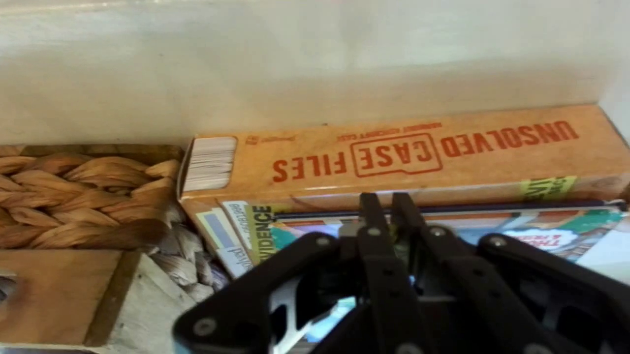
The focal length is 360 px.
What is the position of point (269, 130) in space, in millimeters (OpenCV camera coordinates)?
(-31, -31, 230)

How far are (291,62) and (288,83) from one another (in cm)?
1.4

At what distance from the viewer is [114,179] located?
217 mm

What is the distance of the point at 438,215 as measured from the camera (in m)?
0.206

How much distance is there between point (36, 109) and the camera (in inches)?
8.51

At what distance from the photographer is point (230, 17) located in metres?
0.174

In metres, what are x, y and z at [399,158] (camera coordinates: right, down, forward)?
(0.047, -0.012, 0.205)

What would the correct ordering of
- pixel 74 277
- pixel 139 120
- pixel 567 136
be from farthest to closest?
pixel 139 120 > pixel 567 136 > pixel 74 277

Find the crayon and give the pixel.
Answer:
[393,231]

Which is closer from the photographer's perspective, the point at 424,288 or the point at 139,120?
the point at 424,288

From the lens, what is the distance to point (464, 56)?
191mm

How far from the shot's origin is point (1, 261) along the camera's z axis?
7.30 inches

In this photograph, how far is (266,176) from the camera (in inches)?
8.13

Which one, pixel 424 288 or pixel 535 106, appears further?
pixel 535 106

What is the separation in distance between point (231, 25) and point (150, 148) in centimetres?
9.9

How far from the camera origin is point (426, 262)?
0.389 ft

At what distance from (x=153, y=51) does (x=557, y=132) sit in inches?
8.89

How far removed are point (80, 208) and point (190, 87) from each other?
9.2 centimetres
